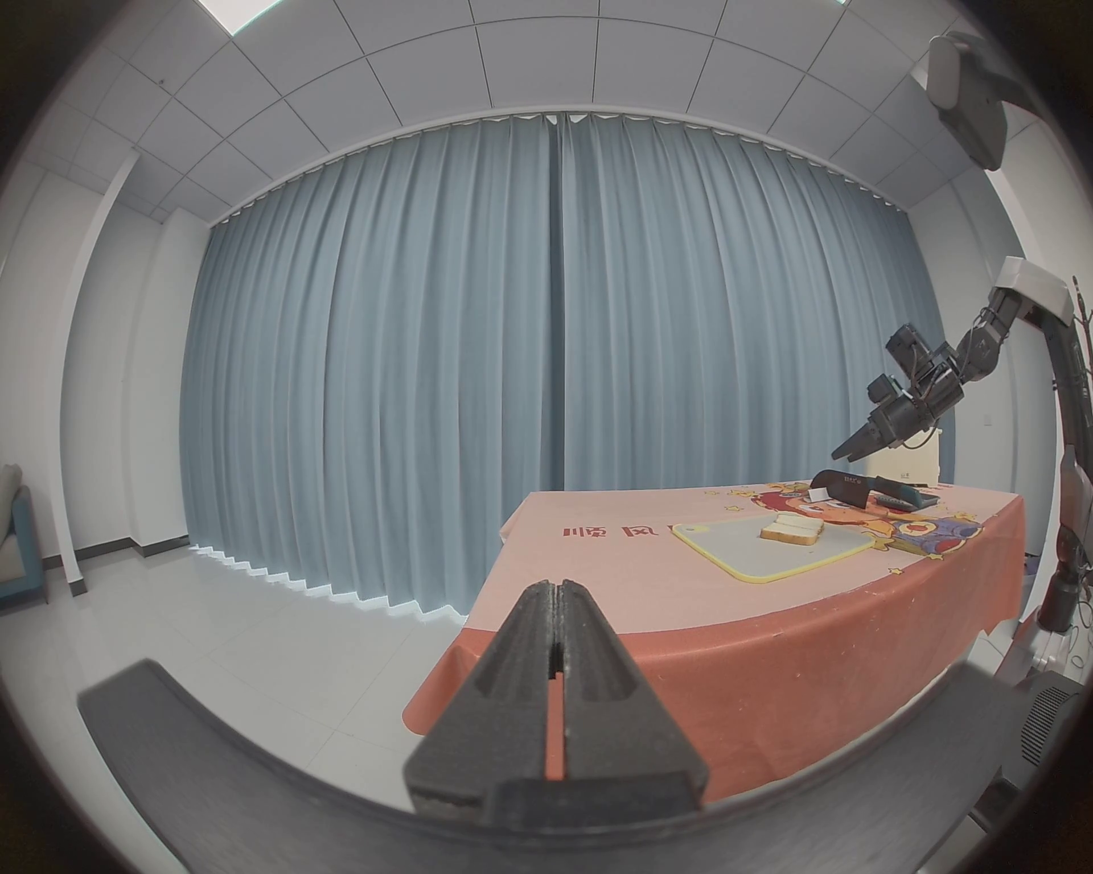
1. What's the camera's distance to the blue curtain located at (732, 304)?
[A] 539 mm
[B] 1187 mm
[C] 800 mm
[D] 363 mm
B
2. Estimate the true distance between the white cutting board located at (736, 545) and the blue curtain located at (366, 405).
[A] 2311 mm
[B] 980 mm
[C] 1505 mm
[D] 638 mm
C
